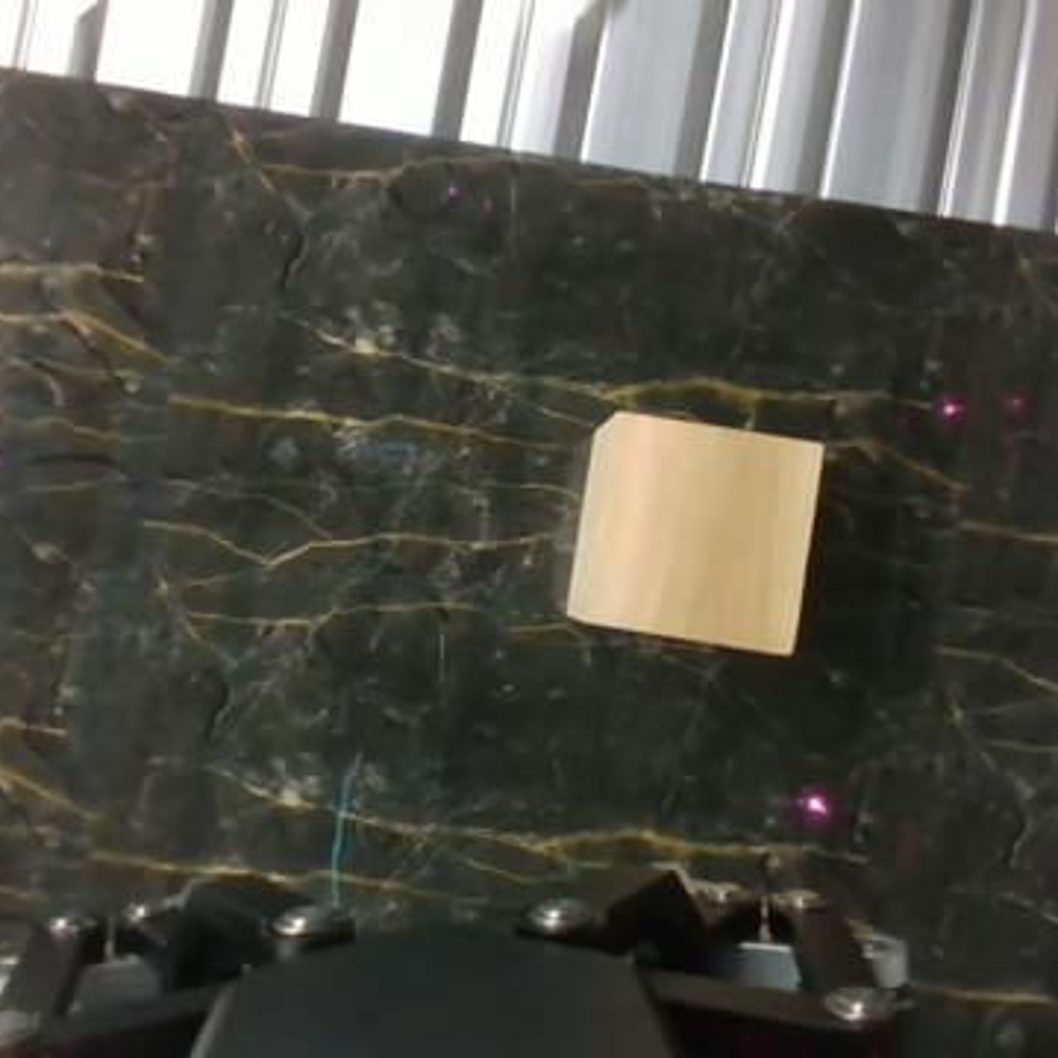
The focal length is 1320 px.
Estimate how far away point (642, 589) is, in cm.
37.1
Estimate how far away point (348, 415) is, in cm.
42.8
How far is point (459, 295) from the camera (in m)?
0.431
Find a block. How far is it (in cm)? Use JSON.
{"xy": [700, 489], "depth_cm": 37.1}
